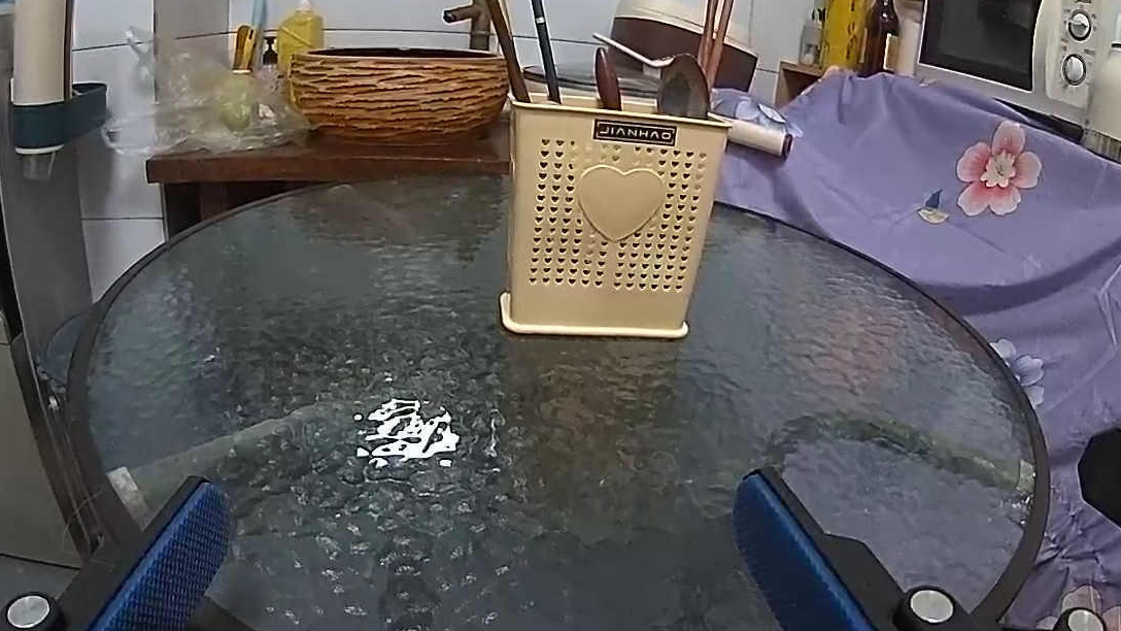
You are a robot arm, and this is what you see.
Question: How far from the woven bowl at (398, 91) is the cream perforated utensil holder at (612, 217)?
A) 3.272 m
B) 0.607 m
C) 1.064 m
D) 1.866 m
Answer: B) 0.607 m

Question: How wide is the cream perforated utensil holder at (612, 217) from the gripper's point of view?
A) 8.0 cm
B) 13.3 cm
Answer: B) 13.3 cm

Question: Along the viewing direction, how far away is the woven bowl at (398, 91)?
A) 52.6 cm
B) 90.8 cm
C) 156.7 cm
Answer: B) 90.8 cm

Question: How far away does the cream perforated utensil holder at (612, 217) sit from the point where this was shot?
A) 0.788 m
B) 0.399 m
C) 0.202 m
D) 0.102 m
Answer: B) 0.399 m

